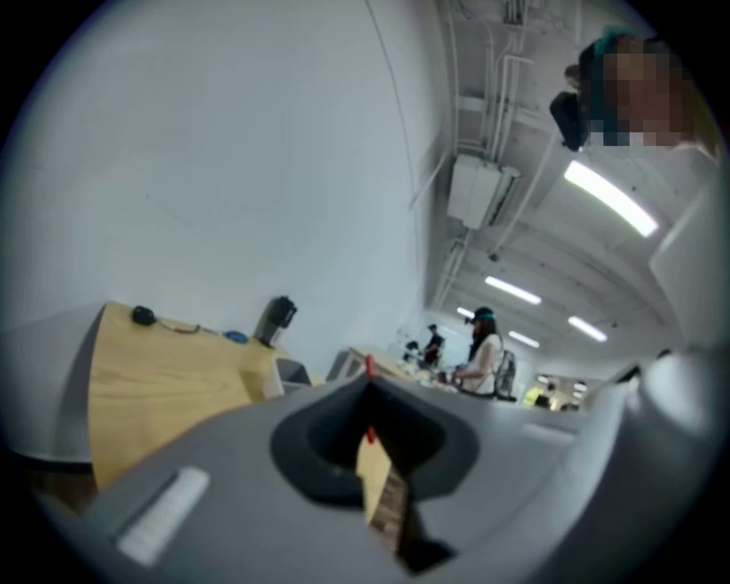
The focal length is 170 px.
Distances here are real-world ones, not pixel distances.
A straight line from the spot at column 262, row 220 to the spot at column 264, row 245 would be 8 cm long.
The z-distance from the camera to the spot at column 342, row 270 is 92 cm.
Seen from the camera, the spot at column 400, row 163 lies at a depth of 97 cm.
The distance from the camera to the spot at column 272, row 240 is 50 cm.
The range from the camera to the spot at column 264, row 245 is 49 cm.
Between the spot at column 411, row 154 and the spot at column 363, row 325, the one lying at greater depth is the spot at column 363, row 325.
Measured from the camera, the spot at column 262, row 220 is 45 cm away.
